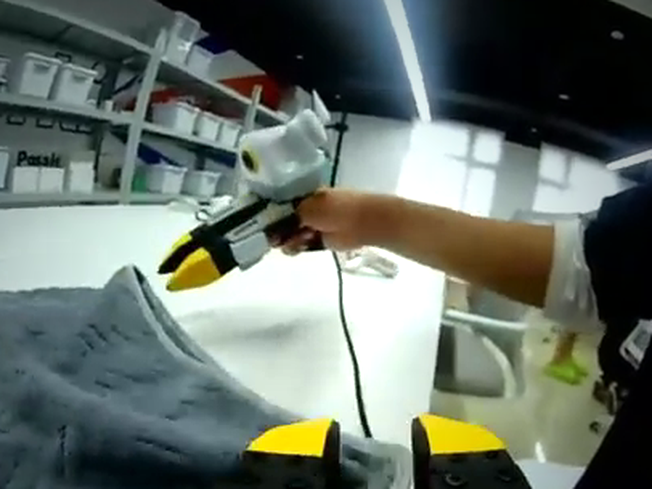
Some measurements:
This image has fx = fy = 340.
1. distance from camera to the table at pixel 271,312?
about 392 mm
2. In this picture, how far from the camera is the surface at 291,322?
about 366 mm
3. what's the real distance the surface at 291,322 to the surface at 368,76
about 4798 mm
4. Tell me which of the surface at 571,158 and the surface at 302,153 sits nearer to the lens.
the surface at 302,153
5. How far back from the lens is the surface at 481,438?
about 80 mm
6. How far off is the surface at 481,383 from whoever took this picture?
about 796 mm
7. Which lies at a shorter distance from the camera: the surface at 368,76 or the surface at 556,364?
the surface at 556,364
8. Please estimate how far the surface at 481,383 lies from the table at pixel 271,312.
about 694 mm
